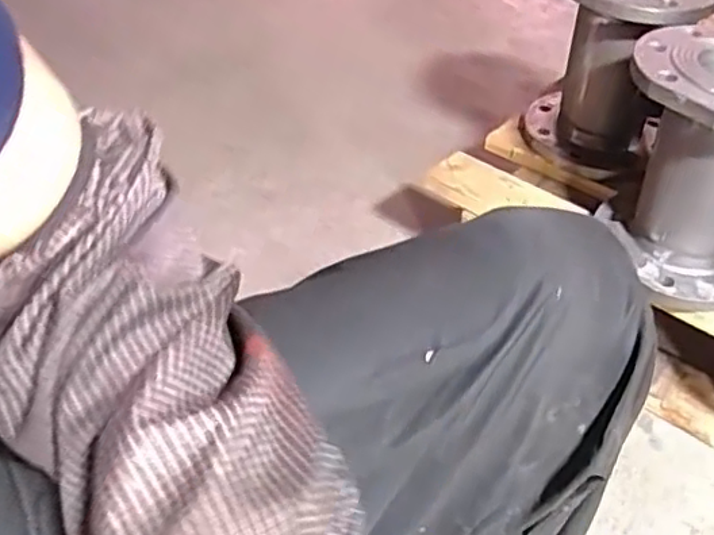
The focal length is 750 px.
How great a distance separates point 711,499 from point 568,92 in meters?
0.504

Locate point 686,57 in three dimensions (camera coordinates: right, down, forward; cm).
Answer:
(30.7, -19.5, 65.9)

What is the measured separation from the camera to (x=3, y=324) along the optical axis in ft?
1.008

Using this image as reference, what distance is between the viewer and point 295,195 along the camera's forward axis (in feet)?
4.003

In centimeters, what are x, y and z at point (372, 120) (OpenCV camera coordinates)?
(4.0, -26.2, 137.4)

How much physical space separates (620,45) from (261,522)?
72.6 cm

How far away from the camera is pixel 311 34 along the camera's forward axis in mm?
1604

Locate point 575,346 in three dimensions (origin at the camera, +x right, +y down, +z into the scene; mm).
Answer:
(99, 35, 322)

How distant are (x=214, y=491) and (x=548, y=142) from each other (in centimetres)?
79.3

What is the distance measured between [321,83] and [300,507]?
1.312 metres

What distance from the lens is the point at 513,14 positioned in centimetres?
167.5

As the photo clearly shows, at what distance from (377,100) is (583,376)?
3.810 feet

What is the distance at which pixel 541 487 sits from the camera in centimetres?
36.3

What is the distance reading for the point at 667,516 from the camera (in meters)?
0.742

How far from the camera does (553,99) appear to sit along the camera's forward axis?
0.986 m

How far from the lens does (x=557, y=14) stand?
1.589m

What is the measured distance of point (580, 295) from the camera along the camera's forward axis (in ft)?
1.060
